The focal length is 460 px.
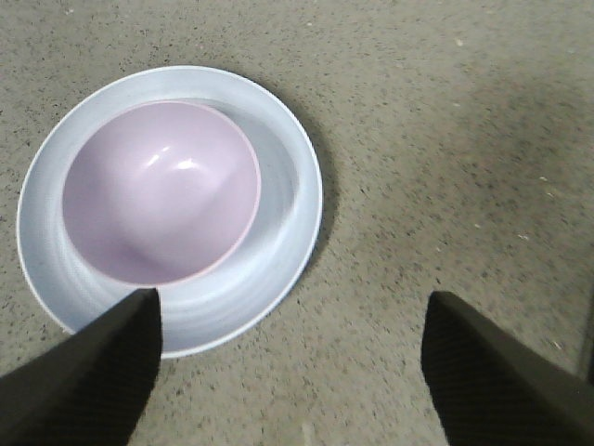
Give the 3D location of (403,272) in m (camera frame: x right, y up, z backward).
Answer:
(0.077, -0.047, -0.333)

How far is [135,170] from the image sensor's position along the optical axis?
347 mm

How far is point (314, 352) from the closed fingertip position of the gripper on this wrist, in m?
0.211

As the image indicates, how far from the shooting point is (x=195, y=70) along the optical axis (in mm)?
367

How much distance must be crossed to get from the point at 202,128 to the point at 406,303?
0.628ft

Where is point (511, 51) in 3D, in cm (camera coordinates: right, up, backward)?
(17.9, 13.0, -38.6)

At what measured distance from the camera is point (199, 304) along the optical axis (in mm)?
326

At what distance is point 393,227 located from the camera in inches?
13.54

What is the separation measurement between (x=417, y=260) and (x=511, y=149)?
0.384ft

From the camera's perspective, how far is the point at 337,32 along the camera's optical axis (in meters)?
0.402

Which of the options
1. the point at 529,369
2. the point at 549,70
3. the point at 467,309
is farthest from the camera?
the point at 549,70

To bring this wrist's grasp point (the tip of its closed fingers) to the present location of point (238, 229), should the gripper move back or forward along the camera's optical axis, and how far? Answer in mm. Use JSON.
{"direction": "forward", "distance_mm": 201}

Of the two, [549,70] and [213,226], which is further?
[549,70]

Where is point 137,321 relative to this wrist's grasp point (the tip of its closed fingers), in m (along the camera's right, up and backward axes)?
(-0.034, 0.006, 0.021)

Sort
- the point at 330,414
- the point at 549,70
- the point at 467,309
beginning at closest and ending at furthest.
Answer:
the point at 467,309 < the point at 330,414 < the point at 549,70

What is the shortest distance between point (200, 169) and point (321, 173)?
0.305ft

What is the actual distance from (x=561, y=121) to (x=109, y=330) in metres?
0.377

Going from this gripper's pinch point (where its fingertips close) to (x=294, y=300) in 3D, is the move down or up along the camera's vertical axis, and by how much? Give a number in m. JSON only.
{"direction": "down", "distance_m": 0.037}

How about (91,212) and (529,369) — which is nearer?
(529,369)

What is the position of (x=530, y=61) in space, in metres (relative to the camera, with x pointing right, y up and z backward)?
(0.192, 0.120, -0.382)

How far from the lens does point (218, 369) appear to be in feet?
1.048

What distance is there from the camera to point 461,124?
1.204 ft

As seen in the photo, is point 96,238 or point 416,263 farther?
point 416,263

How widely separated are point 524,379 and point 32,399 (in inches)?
3.05

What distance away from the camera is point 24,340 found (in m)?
0.333

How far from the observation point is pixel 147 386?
10.7 centimetres

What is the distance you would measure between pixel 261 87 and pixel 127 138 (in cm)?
10.6
